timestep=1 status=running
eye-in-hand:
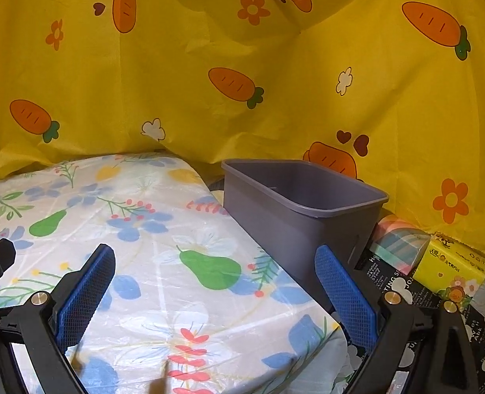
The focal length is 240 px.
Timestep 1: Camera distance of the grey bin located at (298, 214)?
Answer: 271 mm
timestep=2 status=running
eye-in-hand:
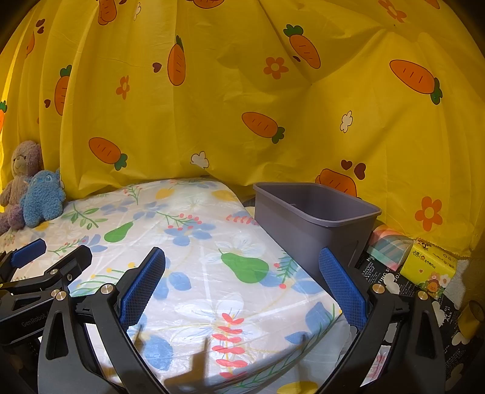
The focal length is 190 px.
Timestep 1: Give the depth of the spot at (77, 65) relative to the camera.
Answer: 394 mm
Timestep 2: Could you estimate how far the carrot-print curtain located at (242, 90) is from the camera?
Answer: 566 mm
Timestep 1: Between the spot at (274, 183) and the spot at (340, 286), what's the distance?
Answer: 424 mm
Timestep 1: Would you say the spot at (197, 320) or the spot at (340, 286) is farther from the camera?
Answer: The spot at (197, 320)
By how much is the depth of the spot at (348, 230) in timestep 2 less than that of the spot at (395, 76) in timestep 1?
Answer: 106 mm
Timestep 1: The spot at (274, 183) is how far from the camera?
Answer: 508 mm
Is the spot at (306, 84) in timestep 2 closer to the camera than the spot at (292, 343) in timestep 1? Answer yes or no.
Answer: No
